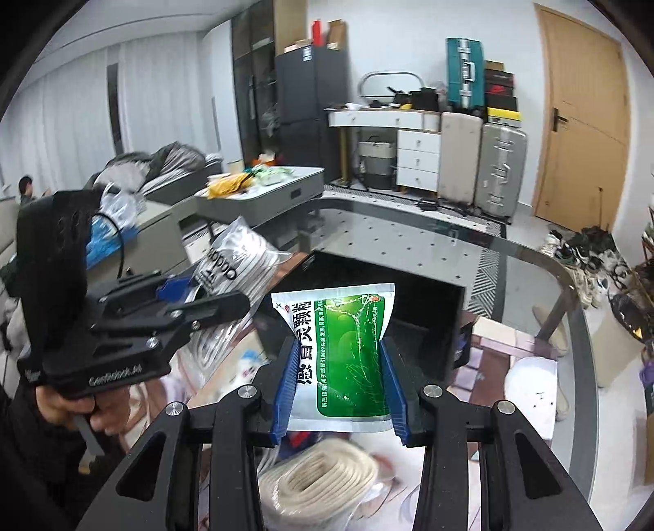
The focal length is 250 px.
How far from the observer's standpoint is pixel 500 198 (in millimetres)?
1479

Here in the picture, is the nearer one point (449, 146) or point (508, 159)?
point (508, 159)

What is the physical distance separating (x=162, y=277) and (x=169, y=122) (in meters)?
3.764

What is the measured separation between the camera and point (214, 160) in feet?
5.279

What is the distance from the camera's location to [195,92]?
7.480ft

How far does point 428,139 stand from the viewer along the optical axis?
1580mm

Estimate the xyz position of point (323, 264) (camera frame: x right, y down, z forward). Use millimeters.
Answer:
(-18, -20, 279)

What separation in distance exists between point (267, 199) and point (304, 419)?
44.43 inches

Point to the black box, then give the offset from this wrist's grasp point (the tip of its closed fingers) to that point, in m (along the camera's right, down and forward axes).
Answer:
(408,294), offset (0.069, -0.025, 0.118)

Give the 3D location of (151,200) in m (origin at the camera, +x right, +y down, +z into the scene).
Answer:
(-1.281, -0.561, 1.285)

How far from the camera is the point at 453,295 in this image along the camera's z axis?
0.226 m

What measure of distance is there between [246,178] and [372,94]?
1656 mm

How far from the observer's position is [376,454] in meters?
0.170

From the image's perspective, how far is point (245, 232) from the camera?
163 mm

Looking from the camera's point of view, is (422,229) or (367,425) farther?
(422,229)

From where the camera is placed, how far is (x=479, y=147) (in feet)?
4.569

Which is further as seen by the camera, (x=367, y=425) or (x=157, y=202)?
(x=157, y=202)

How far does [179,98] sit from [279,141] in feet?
6.151
